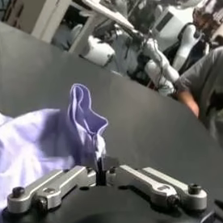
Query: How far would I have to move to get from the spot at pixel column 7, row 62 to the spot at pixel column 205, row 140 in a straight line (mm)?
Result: 563
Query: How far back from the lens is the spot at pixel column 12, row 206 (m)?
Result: 0.143
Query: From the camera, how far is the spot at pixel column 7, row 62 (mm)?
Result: 442
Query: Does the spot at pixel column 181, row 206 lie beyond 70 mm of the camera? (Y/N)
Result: Y
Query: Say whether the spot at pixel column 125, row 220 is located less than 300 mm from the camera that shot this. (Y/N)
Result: Y
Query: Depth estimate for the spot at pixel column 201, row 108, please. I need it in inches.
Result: 49.6
